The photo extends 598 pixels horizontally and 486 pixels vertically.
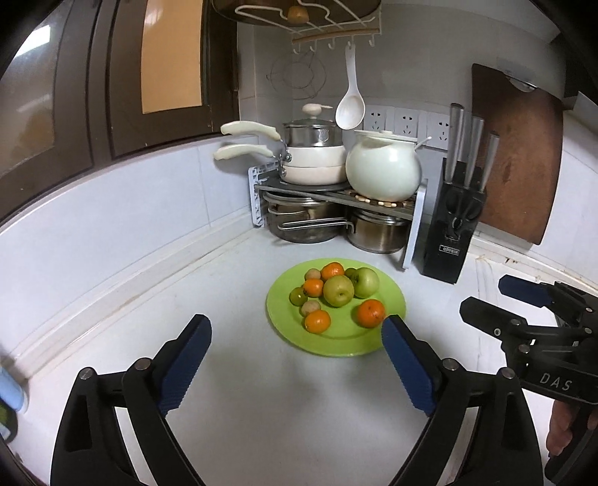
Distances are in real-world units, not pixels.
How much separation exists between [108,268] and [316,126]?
20.06 inches

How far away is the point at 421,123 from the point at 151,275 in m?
0.70

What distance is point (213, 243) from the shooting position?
0.52 meters

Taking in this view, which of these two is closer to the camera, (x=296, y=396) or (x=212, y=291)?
(x=296, y=396)

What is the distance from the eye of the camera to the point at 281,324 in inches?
12.32

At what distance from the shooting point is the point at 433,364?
68 millimetres

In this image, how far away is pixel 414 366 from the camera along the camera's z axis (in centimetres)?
7.3

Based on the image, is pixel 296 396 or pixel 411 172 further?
pixel 411 172

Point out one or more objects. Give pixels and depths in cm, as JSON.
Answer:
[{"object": "green plate", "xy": [392, 299], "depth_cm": 34.9}]

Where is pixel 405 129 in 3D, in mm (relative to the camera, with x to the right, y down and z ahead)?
(271, -308, 462)

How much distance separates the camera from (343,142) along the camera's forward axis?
20.89 inches

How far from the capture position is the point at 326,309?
353 millimetres

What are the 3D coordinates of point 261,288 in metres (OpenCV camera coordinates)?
(-0.063, 0.063, 0.408)

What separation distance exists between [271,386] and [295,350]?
0.06 meters

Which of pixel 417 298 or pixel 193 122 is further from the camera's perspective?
pixel 193 122

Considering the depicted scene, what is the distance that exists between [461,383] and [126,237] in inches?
18.99

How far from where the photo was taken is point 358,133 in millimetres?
373

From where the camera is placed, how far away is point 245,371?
264mm
